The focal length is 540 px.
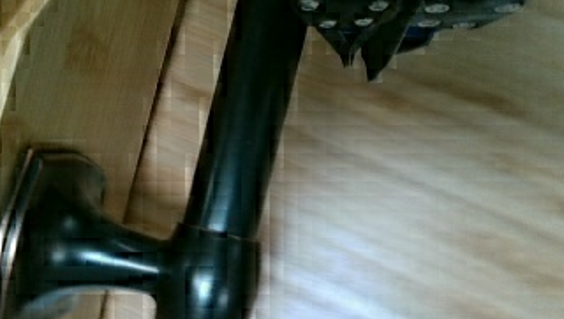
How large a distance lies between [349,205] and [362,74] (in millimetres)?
53

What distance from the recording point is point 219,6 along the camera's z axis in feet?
0.736

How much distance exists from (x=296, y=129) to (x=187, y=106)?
46 millimetres

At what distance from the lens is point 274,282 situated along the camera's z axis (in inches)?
8.56

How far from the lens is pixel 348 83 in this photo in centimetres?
22.4

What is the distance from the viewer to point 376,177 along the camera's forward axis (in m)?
0.218

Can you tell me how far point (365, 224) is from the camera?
21.6 cm

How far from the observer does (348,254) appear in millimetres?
216

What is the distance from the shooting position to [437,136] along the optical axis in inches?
8.57

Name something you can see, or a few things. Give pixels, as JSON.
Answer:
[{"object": "handle", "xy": [245, 133]}]

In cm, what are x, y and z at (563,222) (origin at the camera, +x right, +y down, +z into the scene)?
(10.5, 2.4, 21.0)

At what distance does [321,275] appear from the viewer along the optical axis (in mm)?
216

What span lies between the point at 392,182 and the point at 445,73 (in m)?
0.049

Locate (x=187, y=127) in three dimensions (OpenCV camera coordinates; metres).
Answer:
(-0.038, -0.013, 0.218)

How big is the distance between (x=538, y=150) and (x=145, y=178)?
0.153 m
